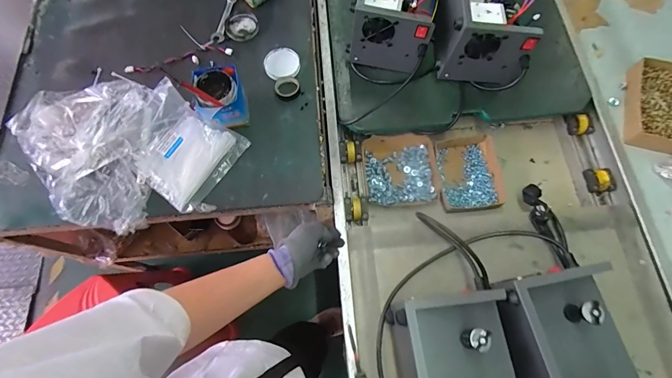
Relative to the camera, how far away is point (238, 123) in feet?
2.523

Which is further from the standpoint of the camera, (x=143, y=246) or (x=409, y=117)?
(x=143, y=246)

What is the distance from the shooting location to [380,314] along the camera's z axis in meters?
0.648

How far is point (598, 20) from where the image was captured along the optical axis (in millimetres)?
873

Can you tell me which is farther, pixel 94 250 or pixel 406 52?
pixel 94 250

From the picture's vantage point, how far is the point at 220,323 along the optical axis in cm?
45.8

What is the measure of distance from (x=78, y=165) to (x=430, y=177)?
2.495ft

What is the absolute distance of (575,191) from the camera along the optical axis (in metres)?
0.792

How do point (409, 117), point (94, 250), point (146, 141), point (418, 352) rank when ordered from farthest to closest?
point (94, 250), point (409, 117), point (146, 141), point (418, 352)

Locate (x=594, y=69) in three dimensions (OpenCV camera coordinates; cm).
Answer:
(63.0, -29.2, 82.7)

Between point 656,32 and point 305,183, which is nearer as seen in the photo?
point 305,183

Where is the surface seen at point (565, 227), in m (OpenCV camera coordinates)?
(0.481, 0.081, 0.709)

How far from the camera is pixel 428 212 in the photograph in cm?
77.6

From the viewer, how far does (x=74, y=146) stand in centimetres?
72.5

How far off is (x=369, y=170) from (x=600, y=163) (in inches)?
20.73

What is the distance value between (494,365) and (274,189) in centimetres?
51.6

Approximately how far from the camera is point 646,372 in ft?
2.008

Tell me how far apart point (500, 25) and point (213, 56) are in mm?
666

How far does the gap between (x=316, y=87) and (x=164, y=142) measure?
0.367 metres

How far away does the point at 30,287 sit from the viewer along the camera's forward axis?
134.7cm

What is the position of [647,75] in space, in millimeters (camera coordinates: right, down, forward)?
(721, -263, 784)

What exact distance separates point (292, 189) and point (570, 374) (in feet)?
1.917

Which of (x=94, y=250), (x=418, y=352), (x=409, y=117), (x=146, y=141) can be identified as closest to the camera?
(x=418, y=352)
